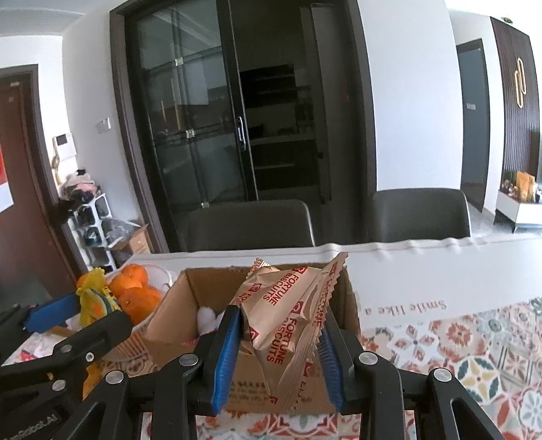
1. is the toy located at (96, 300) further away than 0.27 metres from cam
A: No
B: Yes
A: No
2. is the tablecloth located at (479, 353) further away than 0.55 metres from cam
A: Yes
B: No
B: No
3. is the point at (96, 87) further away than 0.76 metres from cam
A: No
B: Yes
B: Yes
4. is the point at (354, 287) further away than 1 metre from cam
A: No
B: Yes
A: No
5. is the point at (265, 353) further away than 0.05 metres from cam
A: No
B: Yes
B: Yes
